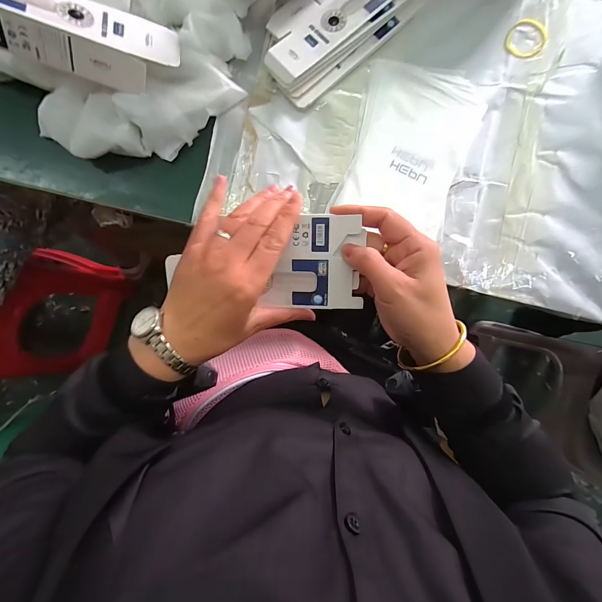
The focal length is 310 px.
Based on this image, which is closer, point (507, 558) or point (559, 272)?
point (507, 558)

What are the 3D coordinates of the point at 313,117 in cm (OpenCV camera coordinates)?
(1.6, -22.6, 37.7)

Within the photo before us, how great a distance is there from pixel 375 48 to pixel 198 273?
358 millimetres

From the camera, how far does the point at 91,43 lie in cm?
29.8

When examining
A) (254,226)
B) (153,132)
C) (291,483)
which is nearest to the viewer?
(291,483)

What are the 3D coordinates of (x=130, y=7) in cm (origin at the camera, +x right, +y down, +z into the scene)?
(-19.1, -32.8, 34.4)

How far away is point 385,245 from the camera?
28.1 centimetres

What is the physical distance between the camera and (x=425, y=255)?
0.25 m

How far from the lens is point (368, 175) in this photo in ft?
1.22

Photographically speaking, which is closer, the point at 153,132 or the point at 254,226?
the point at 254,226

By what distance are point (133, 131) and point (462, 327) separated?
41.2 cm

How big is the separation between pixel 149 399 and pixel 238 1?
45.2 centimetres

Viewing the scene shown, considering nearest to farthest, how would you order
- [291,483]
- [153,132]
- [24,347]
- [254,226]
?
[291,483] < [254,226] < [153,132] < [24,347]

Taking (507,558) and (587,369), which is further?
(587,369)

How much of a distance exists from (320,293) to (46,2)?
0.37 meters

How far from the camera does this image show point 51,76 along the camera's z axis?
0.35 meters

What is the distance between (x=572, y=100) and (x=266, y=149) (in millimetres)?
379

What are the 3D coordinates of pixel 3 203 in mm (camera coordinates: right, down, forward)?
(-578, -190, 596)

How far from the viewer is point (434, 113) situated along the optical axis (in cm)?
37.9

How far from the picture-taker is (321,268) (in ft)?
0.95

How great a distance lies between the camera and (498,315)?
3.968ft

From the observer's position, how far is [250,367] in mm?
382

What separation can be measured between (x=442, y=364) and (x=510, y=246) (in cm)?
21.8
